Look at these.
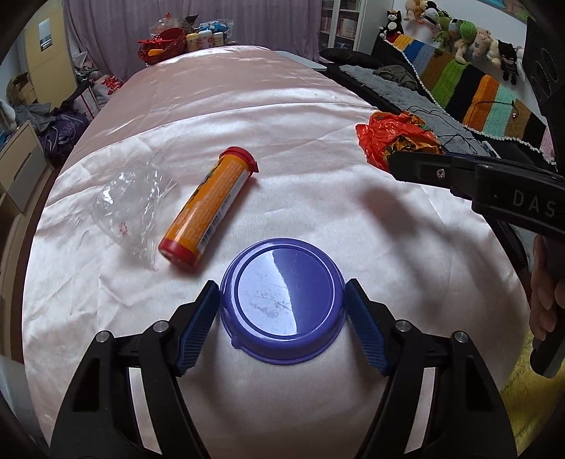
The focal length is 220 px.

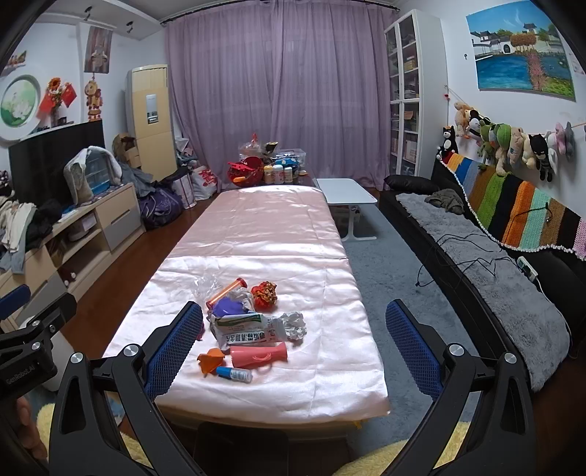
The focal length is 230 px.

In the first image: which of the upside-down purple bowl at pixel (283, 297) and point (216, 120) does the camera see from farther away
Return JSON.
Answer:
{"estimate": "point (216, 120)"}
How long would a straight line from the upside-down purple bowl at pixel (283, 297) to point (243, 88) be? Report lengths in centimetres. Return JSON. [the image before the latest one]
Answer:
{"estimate_cm": 33.8}
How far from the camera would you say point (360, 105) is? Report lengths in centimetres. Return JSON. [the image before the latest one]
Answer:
{"estimate_cm": 29.0}
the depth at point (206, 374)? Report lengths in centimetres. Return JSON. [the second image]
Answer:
{"estimate_cm": 30.1}
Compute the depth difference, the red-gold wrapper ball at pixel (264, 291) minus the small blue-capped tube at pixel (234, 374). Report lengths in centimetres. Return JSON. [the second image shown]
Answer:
{"estimate_cm": 13.5}
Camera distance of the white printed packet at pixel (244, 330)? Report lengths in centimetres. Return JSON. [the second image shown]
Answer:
{"estimate_cm": 34.6}
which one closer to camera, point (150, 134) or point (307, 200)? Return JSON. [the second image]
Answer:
{"estimate": "point (307, 200)"}
